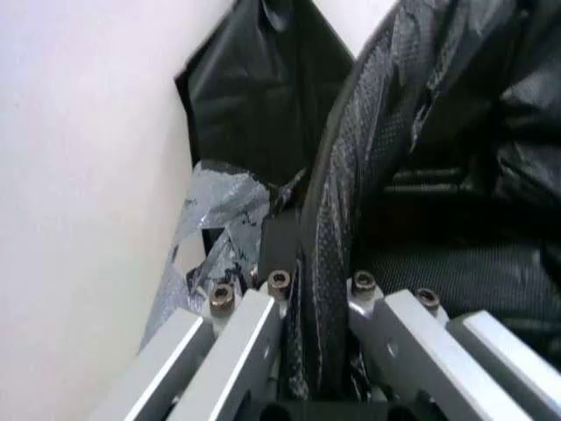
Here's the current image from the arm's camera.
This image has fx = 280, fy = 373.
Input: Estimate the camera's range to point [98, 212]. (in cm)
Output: 36.5 cm
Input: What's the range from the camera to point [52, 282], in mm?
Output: 355 mm
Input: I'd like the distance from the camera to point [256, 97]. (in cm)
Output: 40.9 cm
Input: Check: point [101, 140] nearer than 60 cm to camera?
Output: yes
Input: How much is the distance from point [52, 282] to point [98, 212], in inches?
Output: 3.4 in
